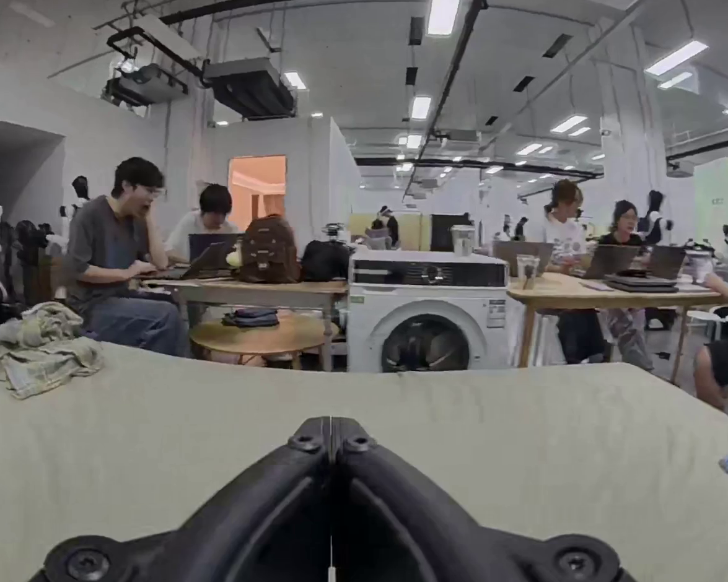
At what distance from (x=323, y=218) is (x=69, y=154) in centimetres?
424.4

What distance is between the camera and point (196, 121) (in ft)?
17.194

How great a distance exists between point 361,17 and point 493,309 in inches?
247.60

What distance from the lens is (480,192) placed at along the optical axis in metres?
7.508

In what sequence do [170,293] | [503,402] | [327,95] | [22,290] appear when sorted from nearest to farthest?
[503,402] < [170,293] < [22,290] < [327,95]

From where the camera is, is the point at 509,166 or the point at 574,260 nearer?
the point at 574,260

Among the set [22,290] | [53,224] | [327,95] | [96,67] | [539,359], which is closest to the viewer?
[539,359]

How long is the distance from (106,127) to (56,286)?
259.5 cm

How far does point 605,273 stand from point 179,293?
2.087m

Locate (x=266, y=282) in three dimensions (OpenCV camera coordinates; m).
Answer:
(-0.385, -0.031, 1.351)

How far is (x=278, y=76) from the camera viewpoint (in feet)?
15.765

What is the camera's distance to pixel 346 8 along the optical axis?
4813 millimetres

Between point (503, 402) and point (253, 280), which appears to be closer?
point (503, 402)

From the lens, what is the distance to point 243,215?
6.121 m

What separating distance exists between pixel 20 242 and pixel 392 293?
479.0 centimetres

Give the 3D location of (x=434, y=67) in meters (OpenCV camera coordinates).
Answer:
(1.611, -4.739, 6.486)

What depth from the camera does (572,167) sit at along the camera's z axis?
23.227 feet

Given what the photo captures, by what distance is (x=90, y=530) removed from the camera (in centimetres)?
27.3

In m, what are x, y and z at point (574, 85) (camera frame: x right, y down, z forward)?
(4.448, -4.076, 5.602)

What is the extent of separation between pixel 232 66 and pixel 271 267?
4535 millimetres

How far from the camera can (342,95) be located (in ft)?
23.564

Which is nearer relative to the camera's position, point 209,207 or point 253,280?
point 253,280

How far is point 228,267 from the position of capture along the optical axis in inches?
55.66
